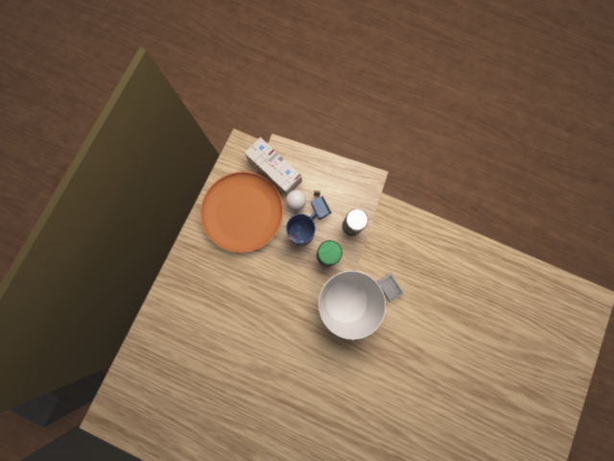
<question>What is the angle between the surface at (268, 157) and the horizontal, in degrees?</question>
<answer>0</answer>
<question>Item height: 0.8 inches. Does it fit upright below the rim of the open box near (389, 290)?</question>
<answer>no</answer>
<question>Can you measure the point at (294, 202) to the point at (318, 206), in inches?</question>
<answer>3.2</answer>
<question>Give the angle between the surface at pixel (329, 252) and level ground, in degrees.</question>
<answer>0</answer>
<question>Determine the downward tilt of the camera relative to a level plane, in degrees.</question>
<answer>81</answer>
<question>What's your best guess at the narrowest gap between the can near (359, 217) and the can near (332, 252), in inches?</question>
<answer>2.2</answer>
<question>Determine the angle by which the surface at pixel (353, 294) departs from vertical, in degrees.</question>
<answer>90</answer>
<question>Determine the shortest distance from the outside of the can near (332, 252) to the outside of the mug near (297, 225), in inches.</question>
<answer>1.2</answer>
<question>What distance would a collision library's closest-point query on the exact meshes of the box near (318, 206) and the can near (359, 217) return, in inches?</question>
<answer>2.0</answer>
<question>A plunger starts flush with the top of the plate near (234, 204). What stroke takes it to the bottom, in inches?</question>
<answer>1.0</answer>
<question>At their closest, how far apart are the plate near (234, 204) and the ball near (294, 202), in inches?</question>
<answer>0.5</answer>
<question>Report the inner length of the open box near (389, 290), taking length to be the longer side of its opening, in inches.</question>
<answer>2.5</answer>
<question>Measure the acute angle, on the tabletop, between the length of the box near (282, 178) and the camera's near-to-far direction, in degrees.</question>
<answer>45</answer>
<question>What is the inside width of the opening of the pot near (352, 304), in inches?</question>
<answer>7.2</answer>
